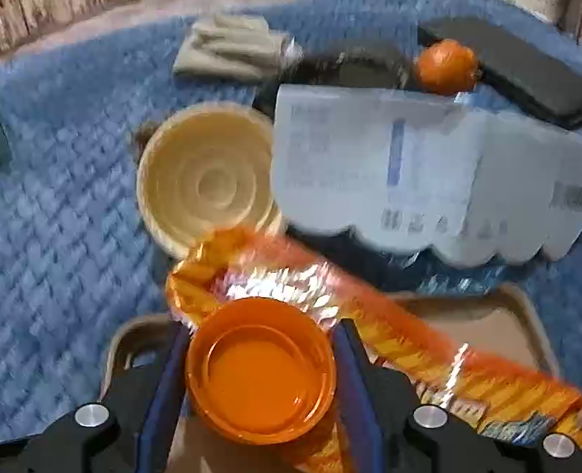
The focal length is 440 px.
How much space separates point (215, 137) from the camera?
16.2cm

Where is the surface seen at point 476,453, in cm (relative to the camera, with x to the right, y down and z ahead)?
(3.3, 3.7, 6.5)

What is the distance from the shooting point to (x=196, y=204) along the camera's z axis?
0.17 meters

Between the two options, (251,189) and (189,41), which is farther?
(189,41)

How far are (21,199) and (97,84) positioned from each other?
115 mm

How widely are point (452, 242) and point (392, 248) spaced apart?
0.02 metres

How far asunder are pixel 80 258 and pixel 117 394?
11.0 centimetres

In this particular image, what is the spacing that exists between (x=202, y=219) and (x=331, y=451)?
10.0 centimetres

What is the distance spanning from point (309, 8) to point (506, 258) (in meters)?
0.30

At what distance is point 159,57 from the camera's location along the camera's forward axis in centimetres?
29.9

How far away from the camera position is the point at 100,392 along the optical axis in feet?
0.41

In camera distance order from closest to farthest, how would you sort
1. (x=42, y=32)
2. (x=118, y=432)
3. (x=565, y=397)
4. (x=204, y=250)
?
(x=118, y=432) < (x=565, y=397) < (x=204, y=250) < (x=42, y=32)

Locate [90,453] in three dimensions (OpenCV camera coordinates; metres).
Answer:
(-0.034, 0.038, 0.064)

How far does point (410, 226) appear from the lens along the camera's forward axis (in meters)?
0.15

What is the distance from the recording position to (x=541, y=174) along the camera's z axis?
152mm

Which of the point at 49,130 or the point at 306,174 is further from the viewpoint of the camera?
the point at 49,130

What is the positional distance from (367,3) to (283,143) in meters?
0.29

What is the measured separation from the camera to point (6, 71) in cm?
30.1

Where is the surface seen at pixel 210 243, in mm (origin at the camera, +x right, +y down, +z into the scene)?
(-26, 2, 141)

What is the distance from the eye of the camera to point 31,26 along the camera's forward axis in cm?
181.6

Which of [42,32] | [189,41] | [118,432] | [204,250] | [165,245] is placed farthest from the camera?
[42,32]

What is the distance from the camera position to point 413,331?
0.409 ft

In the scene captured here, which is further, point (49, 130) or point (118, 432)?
point (49, 130)
